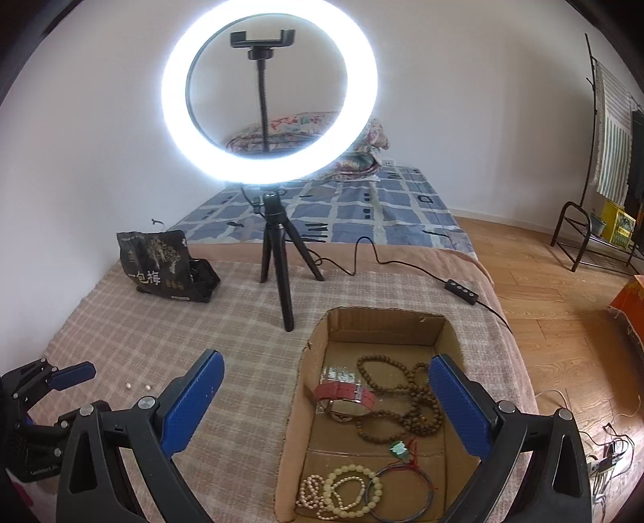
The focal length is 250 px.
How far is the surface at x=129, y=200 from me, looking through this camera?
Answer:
about 578 mm
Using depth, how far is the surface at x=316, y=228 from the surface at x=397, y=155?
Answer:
about 1042 mm
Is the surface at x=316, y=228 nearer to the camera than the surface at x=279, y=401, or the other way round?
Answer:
the surface at x=279, y=401
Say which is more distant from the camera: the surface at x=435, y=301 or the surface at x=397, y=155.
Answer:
the surface at x=397, y=155
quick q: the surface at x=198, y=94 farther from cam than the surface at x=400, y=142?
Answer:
no
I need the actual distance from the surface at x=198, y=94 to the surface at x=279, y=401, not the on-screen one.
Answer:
about 1171 mm
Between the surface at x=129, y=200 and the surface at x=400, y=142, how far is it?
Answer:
about 1432 mm
